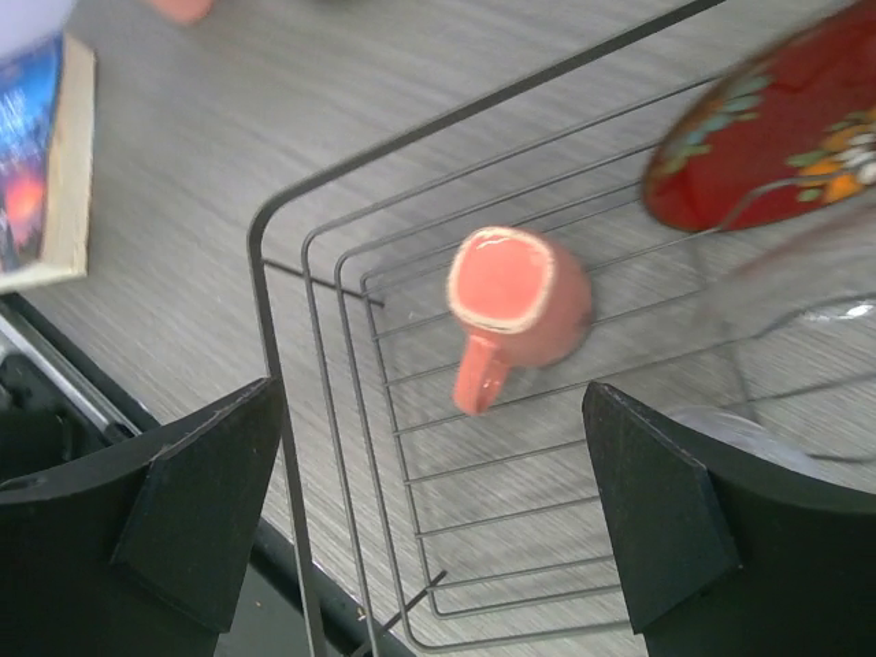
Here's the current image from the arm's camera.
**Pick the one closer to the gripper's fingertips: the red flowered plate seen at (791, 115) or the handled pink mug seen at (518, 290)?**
handled pink mug

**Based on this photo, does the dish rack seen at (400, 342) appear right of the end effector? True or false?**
false

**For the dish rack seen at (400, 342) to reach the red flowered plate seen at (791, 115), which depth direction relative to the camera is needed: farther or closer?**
closer

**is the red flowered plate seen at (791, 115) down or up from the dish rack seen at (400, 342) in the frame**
up

